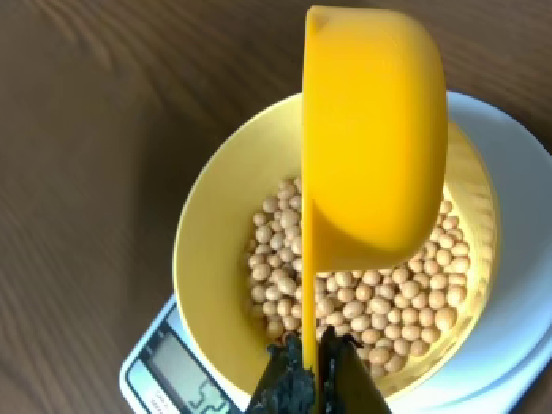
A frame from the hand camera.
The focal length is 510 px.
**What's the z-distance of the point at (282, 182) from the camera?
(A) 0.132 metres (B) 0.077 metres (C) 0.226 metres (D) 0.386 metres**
C

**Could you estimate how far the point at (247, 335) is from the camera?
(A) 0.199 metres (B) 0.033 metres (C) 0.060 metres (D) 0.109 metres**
A

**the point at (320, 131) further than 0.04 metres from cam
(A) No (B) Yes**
B

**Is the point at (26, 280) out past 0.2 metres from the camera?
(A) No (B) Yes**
B

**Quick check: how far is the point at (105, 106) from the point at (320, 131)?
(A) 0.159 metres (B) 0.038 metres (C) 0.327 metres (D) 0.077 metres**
C

